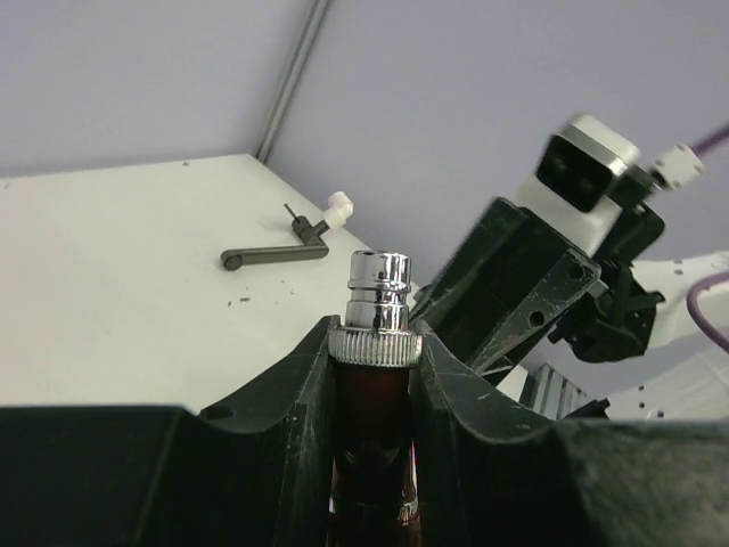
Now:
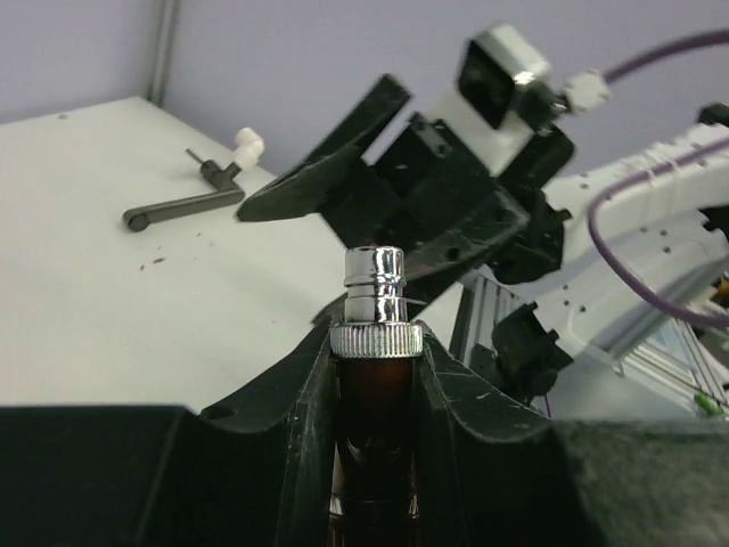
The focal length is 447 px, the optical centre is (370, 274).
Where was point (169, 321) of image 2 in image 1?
[244, 358]
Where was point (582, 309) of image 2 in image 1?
[660, 414]
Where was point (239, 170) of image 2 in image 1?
[327, 228]
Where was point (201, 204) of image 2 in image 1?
[288, 254]
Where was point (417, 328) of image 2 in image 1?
moved
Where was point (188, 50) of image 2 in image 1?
[299, 119]
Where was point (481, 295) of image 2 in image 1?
[545, 386]
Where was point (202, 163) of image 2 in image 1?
[295, 218]
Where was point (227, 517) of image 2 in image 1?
on the gripper
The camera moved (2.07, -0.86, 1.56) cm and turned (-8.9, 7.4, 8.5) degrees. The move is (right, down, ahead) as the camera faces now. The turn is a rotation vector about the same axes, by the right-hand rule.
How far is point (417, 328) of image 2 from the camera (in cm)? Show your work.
Same point in image 1: it moved, so can't triangulate
Depth by eye: about 11.5 cm
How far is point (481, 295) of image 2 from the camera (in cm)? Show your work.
Same point in image 1: (545, 386)
Lens distortion: small
With the camera's turn undone = (545, 386) rotated by (8.9, -7.4, -8.5) degrees = (487, 290)
Disparity in x = 487 - 481 = 6 px, too small to triangulate
Depth by eye: about 80.8 cm
